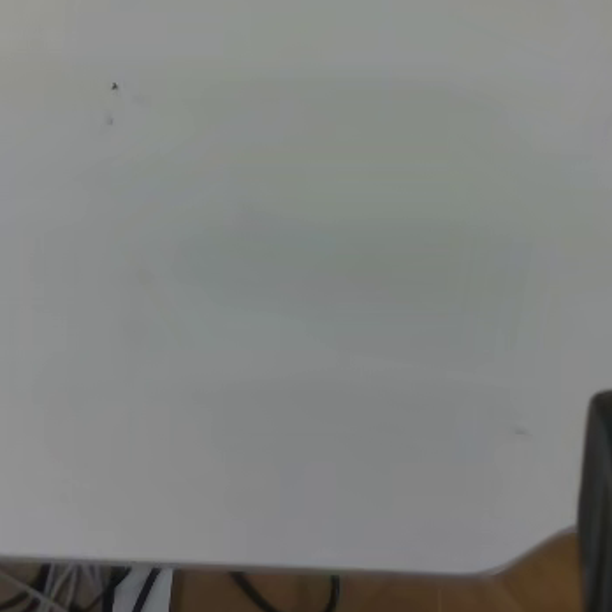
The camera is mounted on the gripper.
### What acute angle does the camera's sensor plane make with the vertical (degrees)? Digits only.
68

